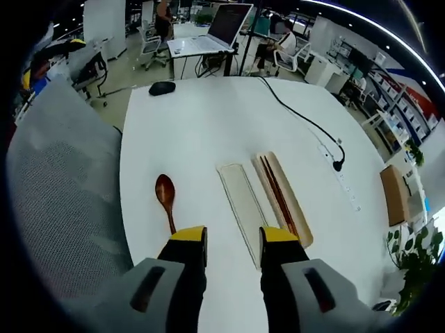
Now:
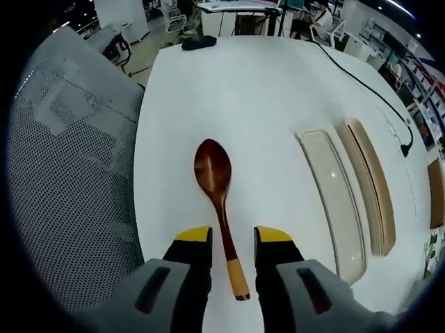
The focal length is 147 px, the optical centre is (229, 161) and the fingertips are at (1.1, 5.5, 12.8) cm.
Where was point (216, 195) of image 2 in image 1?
[166, 206]
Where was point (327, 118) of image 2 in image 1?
[245, 153]
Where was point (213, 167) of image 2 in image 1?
[164, 189]
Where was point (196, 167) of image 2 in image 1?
[156, 190]
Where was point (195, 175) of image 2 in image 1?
[156, 194]
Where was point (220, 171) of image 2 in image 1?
[168, 192]
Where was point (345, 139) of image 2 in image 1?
[257, 168]
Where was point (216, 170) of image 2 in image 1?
[166, 191]
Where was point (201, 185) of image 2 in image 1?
[159, 200]
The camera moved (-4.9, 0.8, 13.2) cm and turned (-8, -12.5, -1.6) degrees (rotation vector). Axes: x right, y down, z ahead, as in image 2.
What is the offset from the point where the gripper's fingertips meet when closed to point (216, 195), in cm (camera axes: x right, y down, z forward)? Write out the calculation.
Match in image 1: (166, 206)
Lens distortion: too large to triangulate
Depth: about 14.8 cm
Right of the camera = (x - centre x) * depth / focal length = (216 - 229) * 14.8 / 147 = -1.3 cm
Down from the camera = (y - centre y) * depth / focal length = (195 - 161) * 14.8 / 147 = 3.4 cm
Offset = (right, down, depth) - fingertips = (-1.3, 3.4, 14.8) - (1.1, 5.5, 12.8) = (-2.4, -2.1, 2.0) cm
Between the fingers? no
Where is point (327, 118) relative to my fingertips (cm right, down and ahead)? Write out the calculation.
Match in image 1: (245, 153)
Lens distortion: too large to triangulate
Depth: about 20.4 cm
Right of the camera: about 16.7 cm
Down from the camera: about -7.5 cm
Offset = (right, down, depth) - fingertips = (16.7, -7.5, 20.4) - (1.1, 5.5, 12.8) = (15.6, -13.0, 7.6) cm
Between the fingers? no
